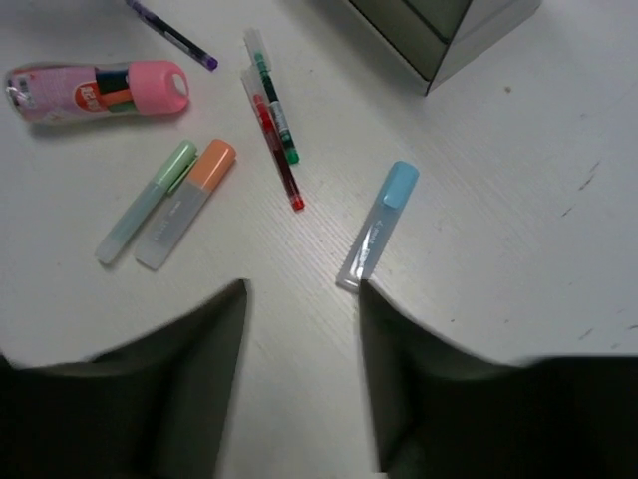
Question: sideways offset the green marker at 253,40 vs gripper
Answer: Looks like 0.057 metres left.

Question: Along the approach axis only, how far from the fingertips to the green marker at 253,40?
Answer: Approximately 0.295 metres.

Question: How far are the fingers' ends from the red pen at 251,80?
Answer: Around 0.269 metres, I'd say.

